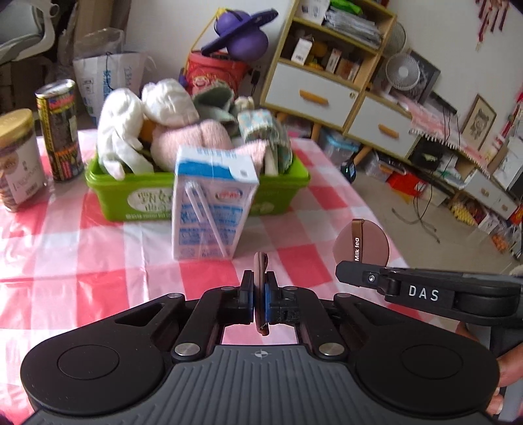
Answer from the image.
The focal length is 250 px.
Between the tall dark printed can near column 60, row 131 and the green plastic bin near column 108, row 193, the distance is 0.122 m.
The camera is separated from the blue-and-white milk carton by 0.189 m.
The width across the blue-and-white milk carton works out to 0.062 m.
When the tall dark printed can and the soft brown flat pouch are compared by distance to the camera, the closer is the soft brown flat pouch.
